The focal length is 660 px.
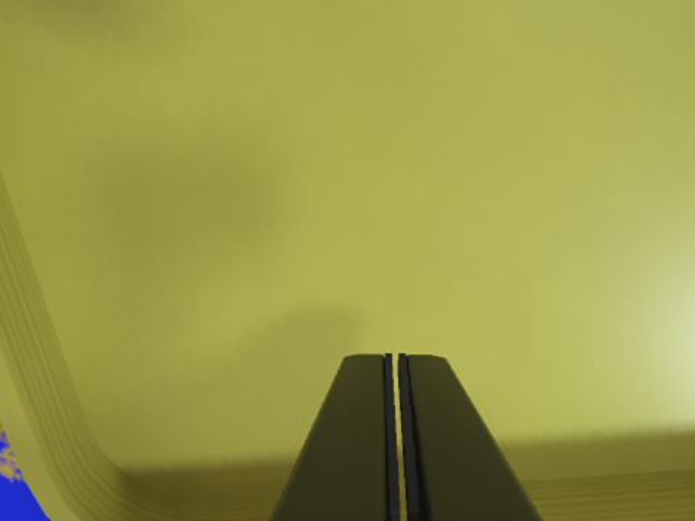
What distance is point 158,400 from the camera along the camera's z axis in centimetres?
21.3

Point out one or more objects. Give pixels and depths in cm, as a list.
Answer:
- tray (398, 212): 18.3 cm

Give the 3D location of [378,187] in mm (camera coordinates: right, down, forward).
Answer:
(9, -20, 181)

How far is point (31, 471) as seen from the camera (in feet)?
0.637

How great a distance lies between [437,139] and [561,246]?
0.154 feet

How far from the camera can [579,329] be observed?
195 millimetres

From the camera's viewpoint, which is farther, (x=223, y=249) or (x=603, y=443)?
(x=603, y=443)

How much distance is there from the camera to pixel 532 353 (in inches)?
7.83

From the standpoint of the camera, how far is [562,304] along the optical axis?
0.192 m

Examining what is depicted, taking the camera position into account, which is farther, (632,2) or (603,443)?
(603,443)

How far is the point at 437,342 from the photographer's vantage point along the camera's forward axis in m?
0.199

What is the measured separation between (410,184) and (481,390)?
71 mm

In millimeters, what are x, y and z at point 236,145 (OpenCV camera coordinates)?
(-29, -31, 178)

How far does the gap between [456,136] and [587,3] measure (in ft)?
0.146

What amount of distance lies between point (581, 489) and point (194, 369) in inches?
5.10

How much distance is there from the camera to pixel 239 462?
0.221 metres

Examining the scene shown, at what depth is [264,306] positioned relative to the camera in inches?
7.77
